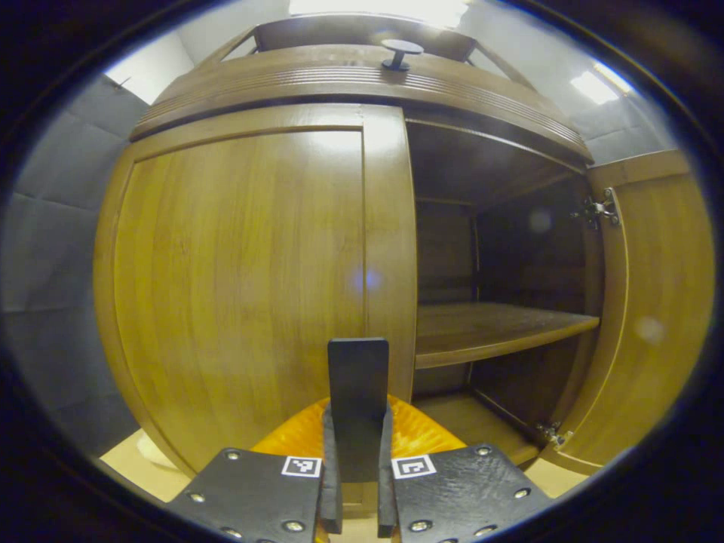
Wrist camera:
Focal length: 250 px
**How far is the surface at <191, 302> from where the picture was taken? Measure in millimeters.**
139 mm from the camera.

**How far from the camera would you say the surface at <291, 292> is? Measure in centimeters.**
14.7 cm from the camera.

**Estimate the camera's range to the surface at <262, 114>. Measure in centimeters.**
The surface at <262, 114> sits about 15.4 cm away.

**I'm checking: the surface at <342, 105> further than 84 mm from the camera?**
Yep.

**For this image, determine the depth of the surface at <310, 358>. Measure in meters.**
0.145 m.

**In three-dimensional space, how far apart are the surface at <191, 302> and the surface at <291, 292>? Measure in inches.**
approx 3.0 in

